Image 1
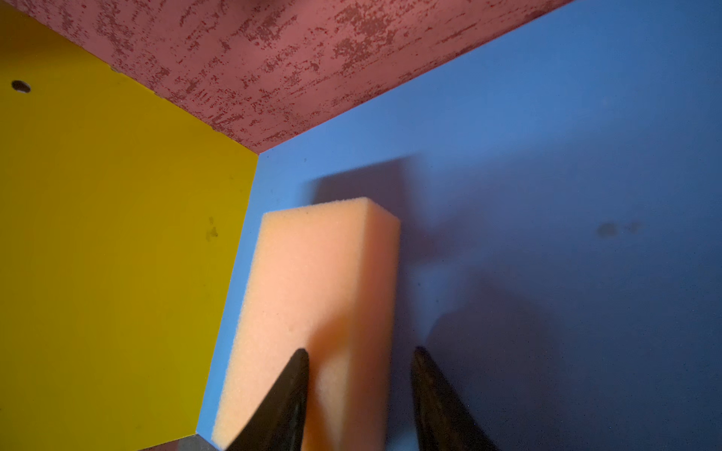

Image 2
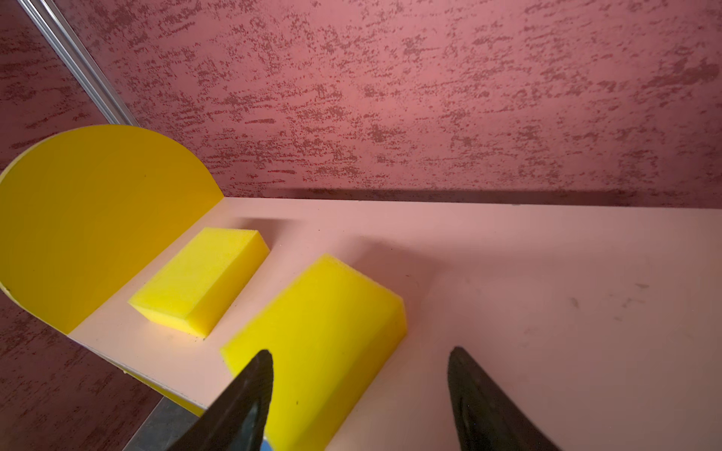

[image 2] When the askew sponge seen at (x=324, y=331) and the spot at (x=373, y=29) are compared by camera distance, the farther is the spot at (x=373, y=29).
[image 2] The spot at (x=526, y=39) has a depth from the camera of 0.238 m.
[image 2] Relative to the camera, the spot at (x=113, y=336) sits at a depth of 0.214 m.
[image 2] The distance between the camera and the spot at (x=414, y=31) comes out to 0.265 m.
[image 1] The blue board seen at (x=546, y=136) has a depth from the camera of 0.096 m.
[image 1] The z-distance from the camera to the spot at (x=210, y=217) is 0.191 m.
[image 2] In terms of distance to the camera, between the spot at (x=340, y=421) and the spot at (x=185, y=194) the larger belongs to the spot at (x=185, y=194).
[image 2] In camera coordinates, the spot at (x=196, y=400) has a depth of 0.158 m.
